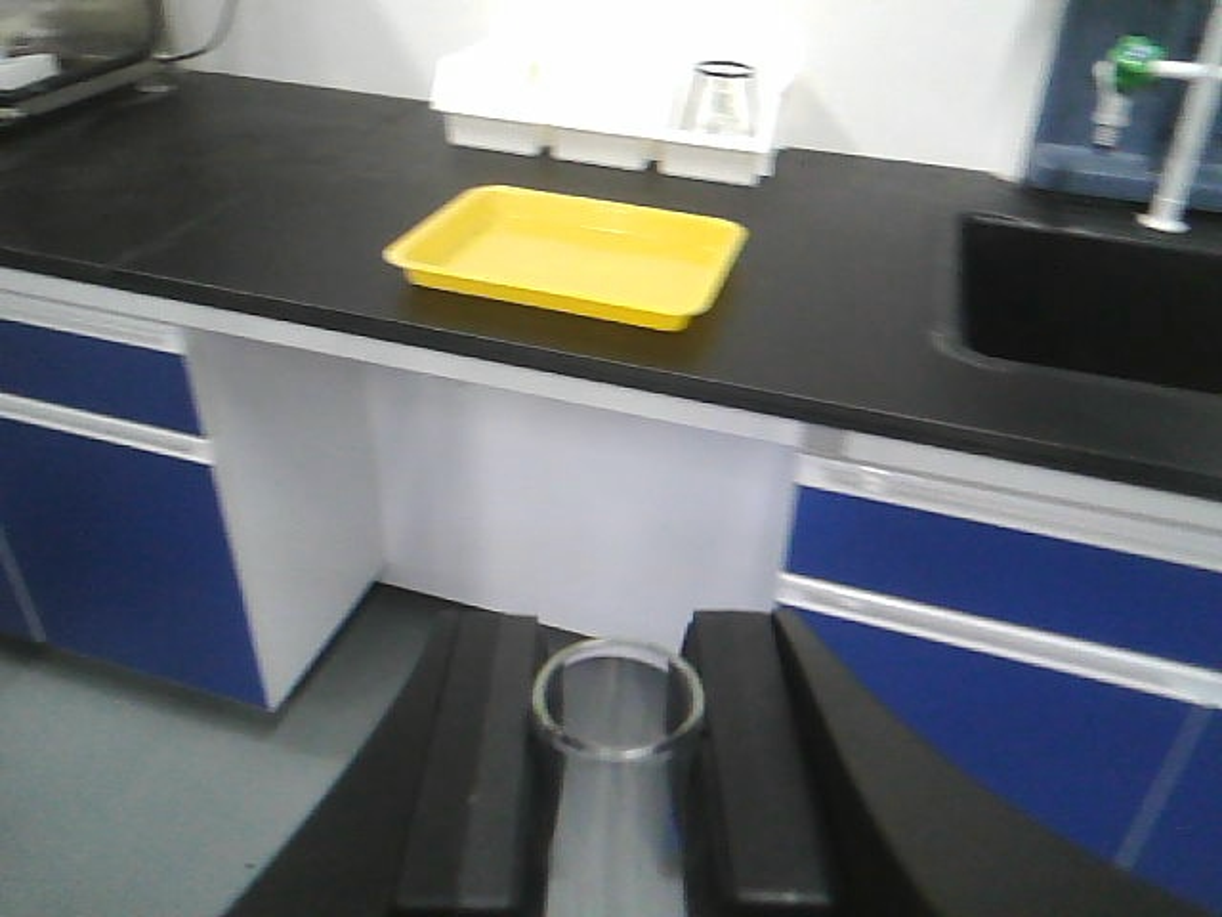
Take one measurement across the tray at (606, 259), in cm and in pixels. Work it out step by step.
Actual span: about 33.6 cm
Edge pixels: (413, 228), (722, 279)
Apparent span = sqrt((722 - 413)^2 + (279 - 228)^2) = 313 px
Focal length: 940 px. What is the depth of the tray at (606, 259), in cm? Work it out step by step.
Distance = focal length * actual span / apparent span = 940 * 33.6 / 313 = 100.9 cm
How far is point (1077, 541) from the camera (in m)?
0.83
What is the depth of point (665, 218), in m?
1.08
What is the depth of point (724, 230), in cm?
105.7
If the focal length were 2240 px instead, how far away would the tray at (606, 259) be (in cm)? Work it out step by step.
Distance = focal length * actual span / apparent span = 2240 * 33.6 / 313 = 240.5 cm
